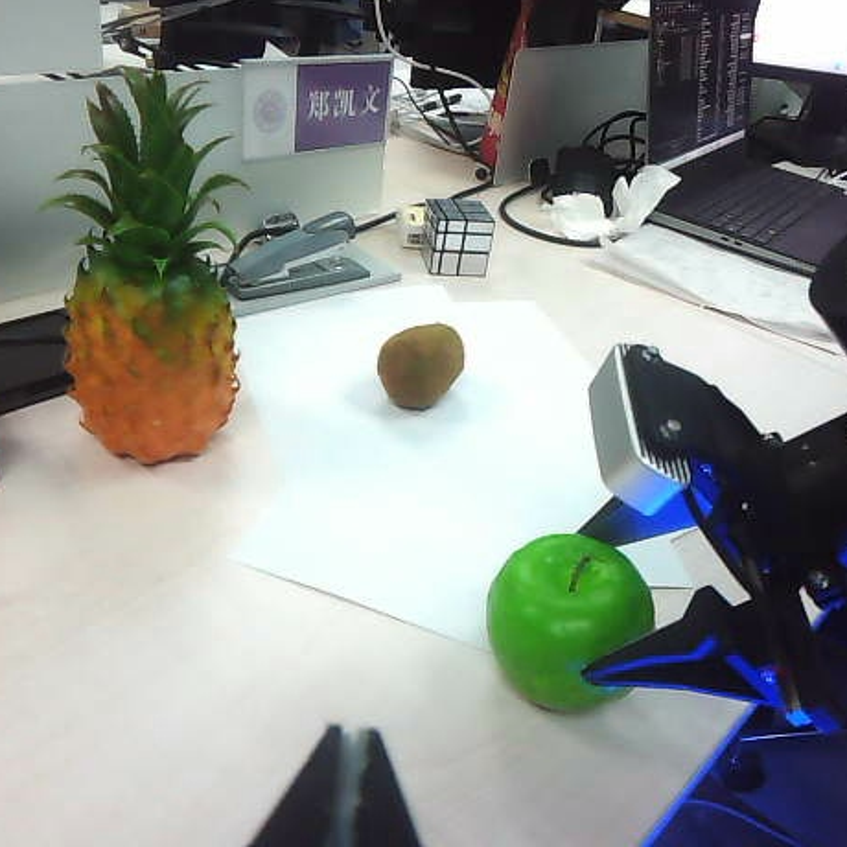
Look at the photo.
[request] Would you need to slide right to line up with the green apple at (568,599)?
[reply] yes
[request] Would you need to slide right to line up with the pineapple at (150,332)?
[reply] no
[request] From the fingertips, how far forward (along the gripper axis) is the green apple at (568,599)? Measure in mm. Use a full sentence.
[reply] In the pointing direction, the distance still to close between the jaws and the green apple at (568,599) is 226 millimetres.
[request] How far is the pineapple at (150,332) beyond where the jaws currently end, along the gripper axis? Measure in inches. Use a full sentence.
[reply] For the fingertips to be even with the pineapple at (150,332), the arm must advance 14 inches.
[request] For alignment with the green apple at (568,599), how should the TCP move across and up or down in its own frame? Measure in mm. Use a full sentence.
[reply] It's 68 millimetres right and 181 millimetres down in the gripper's frame.
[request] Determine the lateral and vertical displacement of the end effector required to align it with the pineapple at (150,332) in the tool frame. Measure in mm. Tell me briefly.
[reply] You'd move 153 millimetres left and 111 millimetres down.
